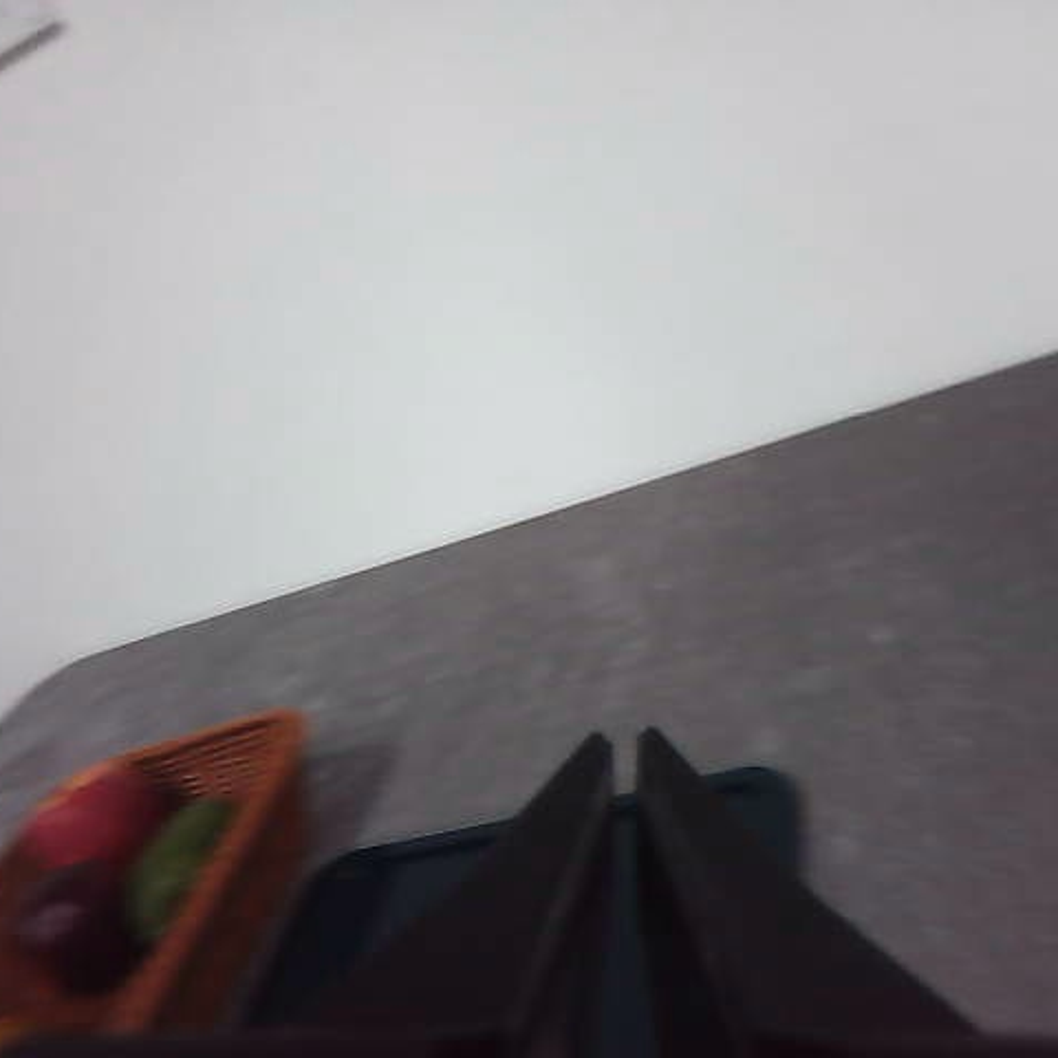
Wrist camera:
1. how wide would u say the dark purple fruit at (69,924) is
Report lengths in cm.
roughly 6.2 cm
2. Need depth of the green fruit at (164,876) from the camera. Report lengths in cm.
roughly 50.1 cm
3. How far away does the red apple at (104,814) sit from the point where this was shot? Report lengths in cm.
roughly 55.8 cm
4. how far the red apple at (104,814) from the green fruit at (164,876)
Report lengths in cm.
roughly 8.3 cm
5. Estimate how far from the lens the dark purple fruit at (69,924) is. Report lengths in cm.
roughly 49.6 cm
